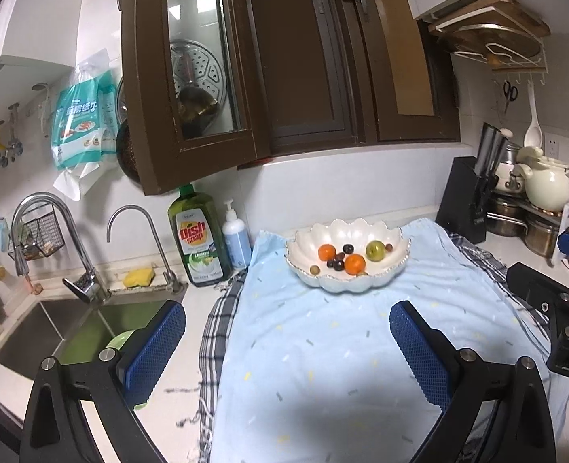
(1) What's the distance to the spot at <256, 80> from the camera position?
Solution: 20.6in
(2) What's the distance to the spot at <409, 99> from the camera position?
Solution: 25.1in
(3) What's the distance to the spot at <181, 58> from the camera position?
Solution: 18.0in
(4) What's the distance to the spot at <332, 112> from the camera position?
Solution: 28.1in
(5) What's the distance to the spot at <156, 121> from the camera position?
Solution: 13.0in
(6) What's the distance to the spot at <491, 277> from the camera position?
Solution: 16.0in
